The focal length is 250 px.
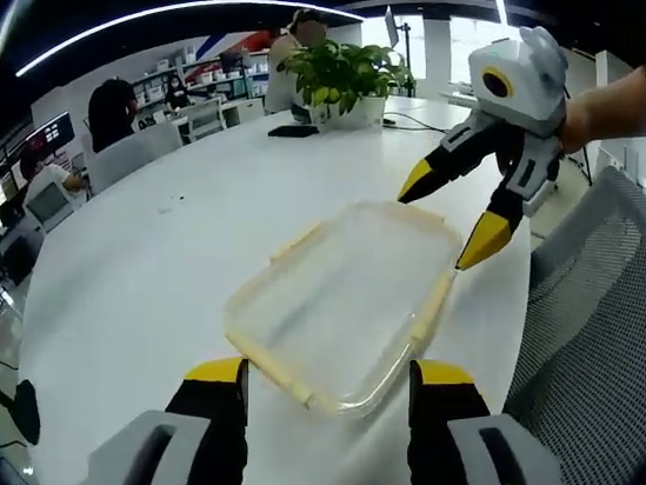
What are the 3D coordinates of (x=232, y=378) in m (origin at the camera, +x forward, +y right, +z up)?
(0.084, -0.037, -0.054)

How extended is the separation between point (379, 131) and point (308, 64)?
1.019ft

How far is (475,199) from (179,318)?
17.95 inches

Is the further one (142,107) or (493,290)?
(142,107)

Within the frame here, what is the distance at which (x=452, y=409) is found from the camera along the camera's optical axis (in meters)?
0.060

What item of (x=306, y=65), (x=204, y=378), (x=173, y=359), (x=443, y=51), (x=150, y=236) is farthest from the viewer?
(x=443, y=51)

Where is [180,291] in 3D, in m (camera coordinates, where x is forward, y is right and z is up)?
(0.251, -0.165, -0.056)

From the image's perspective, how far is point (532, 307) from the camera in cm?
22.5

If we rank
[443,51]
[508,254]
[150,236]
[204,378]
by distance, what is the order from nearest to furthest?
[204,378] → [508,254] → [150,236] → [443,51]

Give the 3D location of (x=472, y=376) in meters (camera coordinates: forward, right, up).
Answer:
(0.152, 0.119, -0.107)

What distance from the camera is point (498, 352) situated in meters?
0.162

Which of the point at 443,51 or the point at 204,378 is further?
the point at 443,51

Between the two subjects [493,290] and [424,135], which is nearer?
[493,290]

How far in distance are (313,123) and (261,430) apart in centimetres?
86.3

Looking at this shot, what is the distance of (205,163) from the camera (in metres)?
0.626

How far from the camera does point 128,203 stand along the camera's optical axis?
500mm

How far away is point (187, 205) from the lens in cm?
42.2

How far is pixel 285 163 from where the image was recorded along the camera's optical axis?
0.529m

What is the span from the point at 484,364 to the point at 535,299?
15.8 centimetres

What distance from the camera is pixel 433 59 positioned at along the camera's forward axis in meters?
3.791

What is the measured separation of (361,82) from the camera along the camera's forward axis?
2.080 feet

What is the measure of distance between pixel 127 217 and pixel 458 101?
357.7 cm

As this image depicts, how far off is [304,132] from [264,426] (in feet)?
2.444
